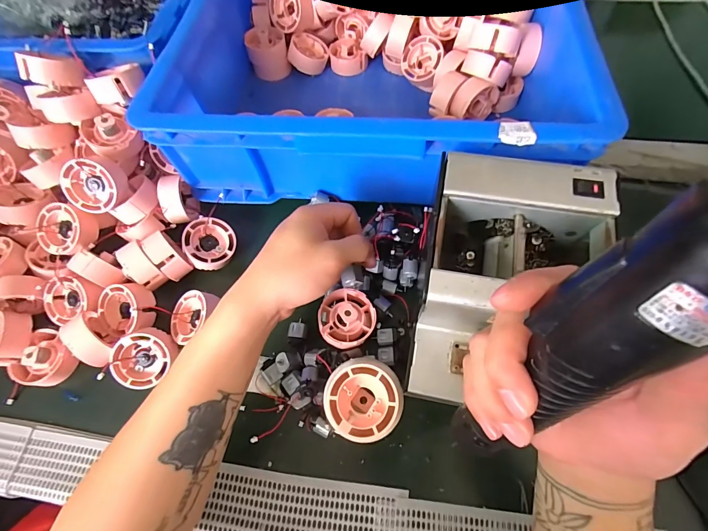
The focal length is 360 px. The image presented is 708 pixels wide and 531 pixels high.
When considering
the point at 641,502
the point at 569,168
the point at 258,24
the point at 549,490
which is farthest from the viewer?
the point at 258,24

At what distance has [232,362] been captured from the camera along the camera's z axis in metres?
0.260

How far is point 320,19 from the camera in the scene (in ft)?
1.638

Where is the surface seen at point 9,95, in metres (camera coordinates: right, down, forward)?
(-0.423, -0.209, 0.438)

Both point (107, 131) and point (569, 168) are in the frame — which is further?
point (107, 131)

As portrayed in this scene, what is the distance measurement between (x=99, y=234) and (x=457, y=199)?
0.385 meters

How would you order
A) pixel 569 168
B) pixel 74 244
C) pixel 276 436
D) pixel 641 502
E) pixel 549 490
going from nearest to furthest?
pixel 641 502
pixel 549 490
pixel 569 168
pixel 276 436
pixel 74 244

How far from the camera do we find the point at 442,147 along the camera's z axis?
305 mm

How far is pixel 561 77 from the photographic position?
0.353 metres

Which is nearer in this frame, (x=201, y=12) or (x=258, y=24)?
(x=201, y=12)

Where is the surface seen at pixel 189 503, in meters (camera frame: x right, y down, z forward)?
(-0.118, 0.171, 0.256)

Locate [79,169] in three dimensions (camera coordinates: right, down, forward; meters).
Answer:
(-0.280, -0.098, 0.364)

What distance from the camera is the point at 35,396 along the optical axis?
382 mm

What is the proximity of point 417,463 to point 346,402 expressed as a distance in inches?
4.34

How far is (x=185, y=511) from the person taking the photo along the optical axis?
253 millimetres

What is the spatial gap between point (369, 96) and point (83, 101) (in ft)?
1.106

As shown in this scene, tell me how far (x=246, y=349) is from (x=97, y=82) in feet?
1.047

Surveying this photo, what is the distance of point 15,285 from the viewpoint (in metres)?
0.378

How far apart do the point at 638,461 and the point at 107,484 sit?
31.2 centimetres

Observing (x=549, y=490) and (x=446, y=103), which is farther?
(x=446, y=103)

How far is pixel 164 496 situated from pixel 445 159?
12.28 inches

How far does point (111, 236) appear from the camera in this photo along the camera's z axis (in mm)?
395

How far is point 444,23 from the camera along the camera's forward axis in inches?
17.57
